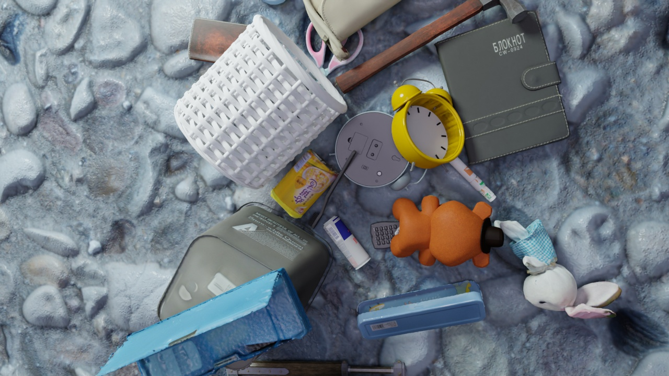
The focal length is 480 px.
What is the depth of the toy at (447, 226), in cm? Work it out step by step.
Edge pixels: (392, 237), (502, 244)
Actual size ≈ 17.1 cm
Size in the image = √((502 − 392)² + (244 − 237)²) = 110 px
Distance from the camera = focal length × actual size / size in the image = 480 × 17.1 / 110 = 74.6 cm
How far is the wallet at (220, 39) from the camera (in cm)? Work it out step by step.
Edge pixels: (194, 21), (246, 28)
Actual size ≈ 9.1 cm
Size in the image = √((246 − 194)² + (28 − 21)²) = 52 px
Distance from the camera = focal length × actual size / size in the image = 480 × 9.1 / 52 = 84.0 cm
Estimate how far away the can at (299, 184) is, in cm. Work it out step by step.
Edge pixels: (324, 162), (282, 208)
Actual size ≈ 10.3 cm
Size in the image = √((324 − 282)² + (208 − 162)²) = 62 px
Distance from the camera = focal length × actual size / size in the image = 480 × 10.3 / 62 = 79.7 cm
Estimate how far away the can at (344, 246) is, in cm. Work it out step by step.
Edge pixels: (329, 220), (364, 265)
Actual size ≈ 9.7 cm
Size in the image = √((364 − 329)² + (265 − 220)²) = 57 px
Distance from the camera = focal length × actual size / size in the image = 480 × 9.7 / 57 = 81.7 cm
